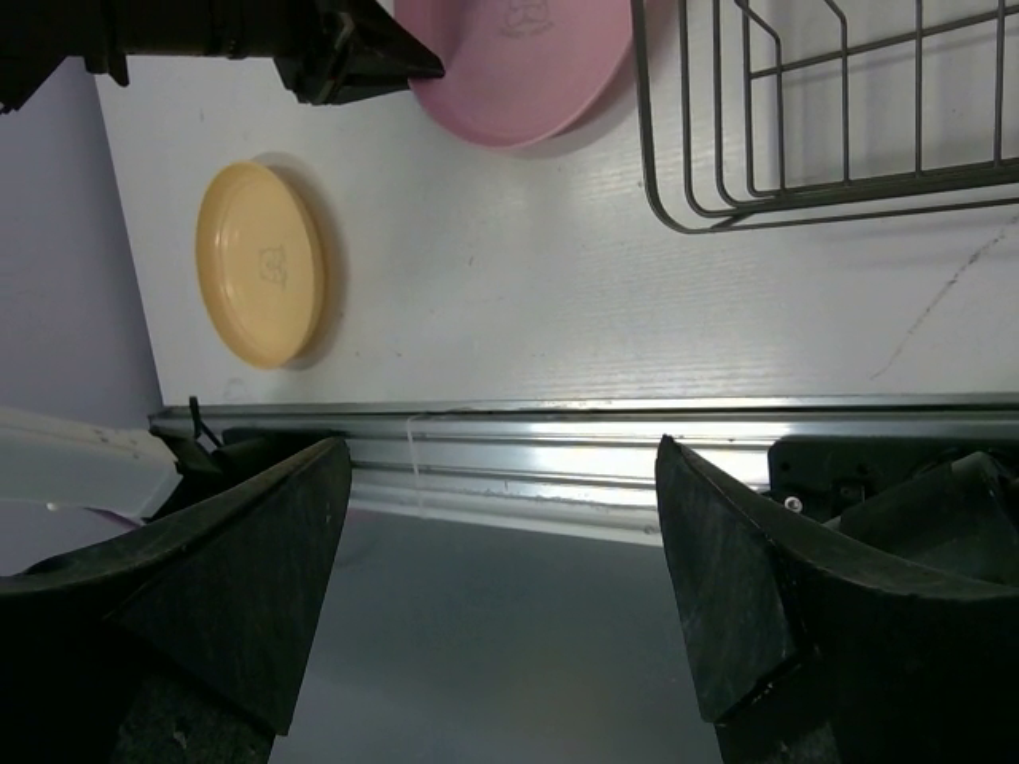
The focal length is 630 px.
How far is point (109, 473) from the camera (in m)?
0.485
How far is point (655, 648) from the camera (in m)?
0.445
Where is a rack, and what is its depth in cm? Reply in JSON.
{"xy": [801, 67], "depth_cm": 32.8}
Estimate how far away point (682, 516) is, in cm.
12.4
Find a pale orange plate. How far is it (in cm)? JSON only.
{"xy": [257, 242], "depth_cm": 62.4}
